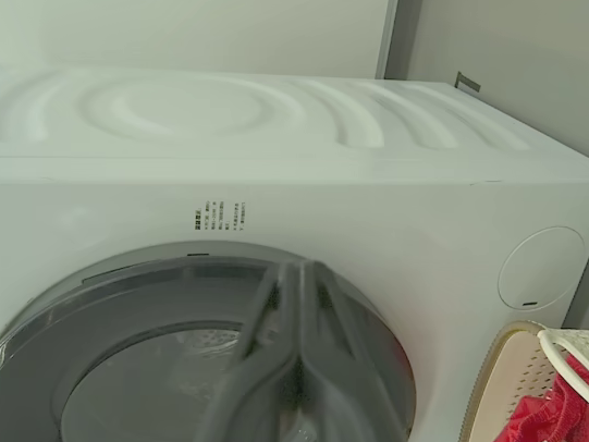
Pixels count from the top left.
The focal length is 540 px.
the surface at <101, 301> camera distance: 18.0 in
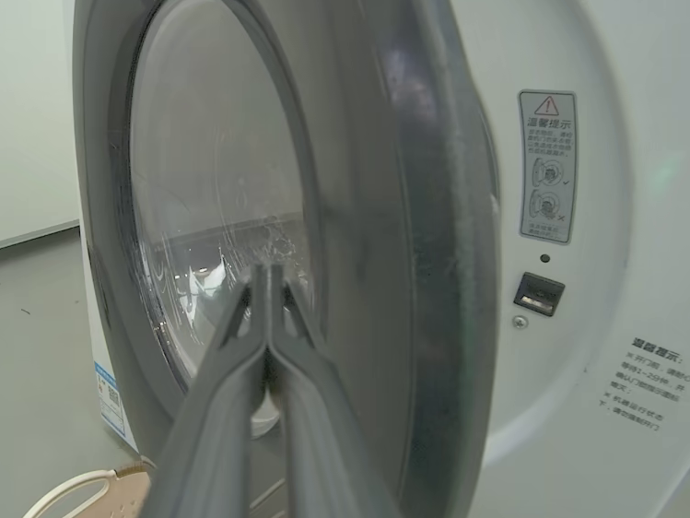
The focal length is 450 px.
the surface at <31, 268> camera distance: 40.5 in
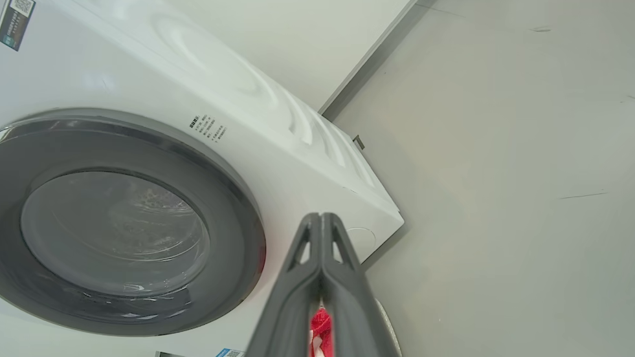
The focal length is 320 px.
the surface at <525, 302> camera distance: 17.4 in
